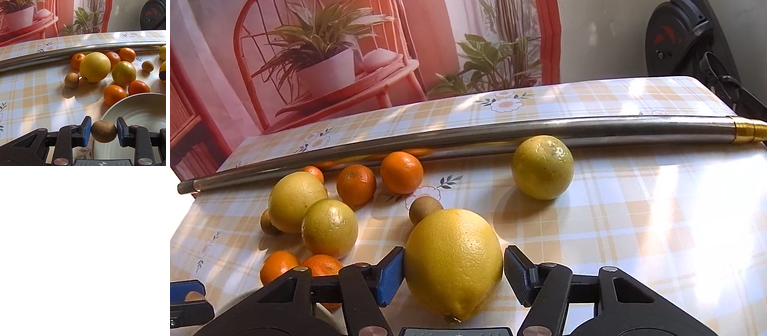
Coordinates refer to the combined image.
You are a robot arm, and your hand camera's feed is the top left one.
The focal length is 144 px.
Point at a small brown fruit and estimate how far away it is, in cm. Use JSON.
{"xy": [103, 131], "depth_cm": 12.9}
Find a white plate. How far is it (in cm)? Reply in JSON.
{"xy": [153, 107], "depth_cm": 22.8}
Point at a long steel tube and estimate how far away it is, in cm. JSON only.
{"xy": [38, 58], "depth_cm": 28.2}
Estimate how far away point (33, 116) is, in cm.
20.8
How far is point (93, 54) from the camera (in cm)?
25.6
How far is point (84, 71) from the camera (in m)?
0.25
